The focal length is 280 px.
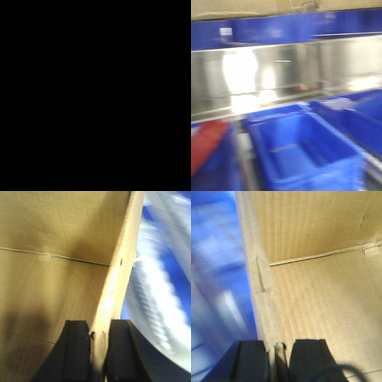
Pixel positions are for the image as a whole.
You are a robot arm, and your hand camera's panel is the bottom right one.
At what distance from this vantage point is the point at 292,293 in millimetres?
326

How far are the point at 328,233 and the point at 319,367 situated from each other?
24.8cm

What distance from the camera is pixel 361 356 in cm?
29.8

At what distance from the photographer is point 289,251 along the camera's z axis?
328 mm

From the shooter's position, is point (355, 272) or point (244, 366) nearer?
point (244, 366)

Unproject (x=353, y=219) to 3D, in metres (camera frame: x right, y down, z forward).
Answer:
(0.073, -0.072, 0.309)

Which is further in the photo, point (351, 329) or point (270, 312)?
point (351, 329)

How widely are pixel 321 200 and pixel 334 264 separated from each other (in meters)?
0.099

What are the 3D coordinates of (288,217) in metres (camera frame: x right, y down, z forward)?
(0.002, -0.068, 0.278)

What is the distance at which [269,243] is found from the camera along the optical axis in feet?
1.000

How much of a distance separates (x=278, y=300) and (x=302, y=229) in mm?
84

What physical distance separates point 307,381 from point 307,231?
24.0 cm

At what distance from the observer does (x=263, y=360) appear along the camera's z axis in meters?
0.092

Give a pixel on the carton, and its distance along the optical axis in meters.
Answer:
[344, 294], 0.328 meters

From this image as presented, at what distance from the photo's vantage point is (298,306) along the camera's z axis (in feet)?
1.044

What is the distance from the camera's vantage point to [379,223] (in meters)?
0.327

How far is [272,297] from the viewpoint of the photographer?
0.113 metres

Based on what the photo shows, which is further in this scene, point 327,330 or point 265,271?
point 327,330
